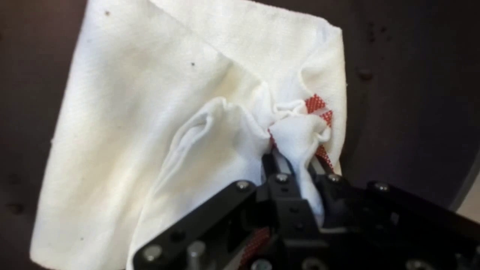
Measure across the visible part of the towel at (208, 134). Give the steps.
Physical size ≈ 18.3 cm
Edges: (54, 134), (344, 134)
Size in the image = 344 - 54 = 290 px
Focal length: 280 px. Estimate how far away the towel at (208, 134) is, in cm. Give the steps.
Depth = focal length × physical size / size in the image = 280 × 18.3 / 290 = 17.7 cm
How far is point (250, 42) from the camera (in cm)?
18.3
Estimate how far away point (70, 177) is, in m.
0.17
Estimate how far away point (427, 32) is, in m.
0.20
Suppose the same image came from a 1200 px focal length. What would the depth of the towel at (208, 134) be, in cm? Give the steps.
Depth = focal length × physical size / size in the image = 1200 × 18.3 / 290 = 75.7 cm
